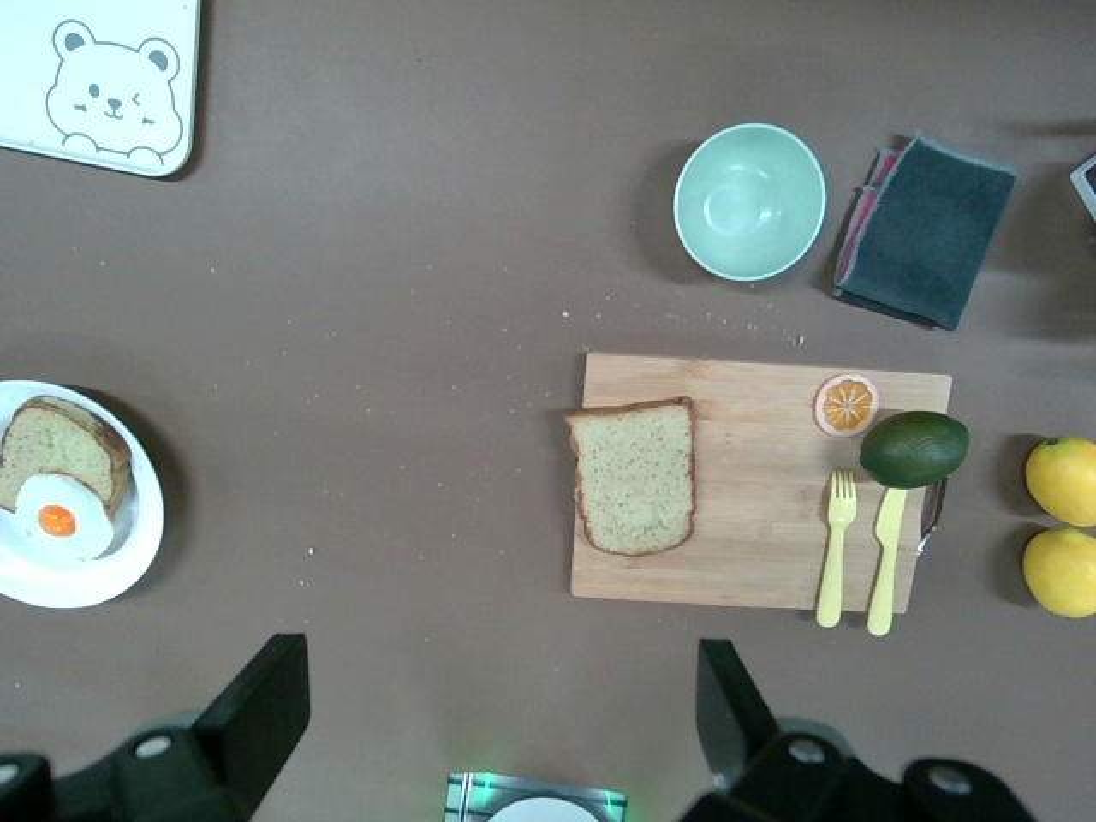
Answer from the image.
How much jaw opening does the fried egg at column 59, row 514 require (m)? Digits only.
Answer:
0.092
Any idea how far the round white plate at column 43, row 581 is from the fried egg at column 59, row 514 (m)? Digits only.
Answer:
0.086
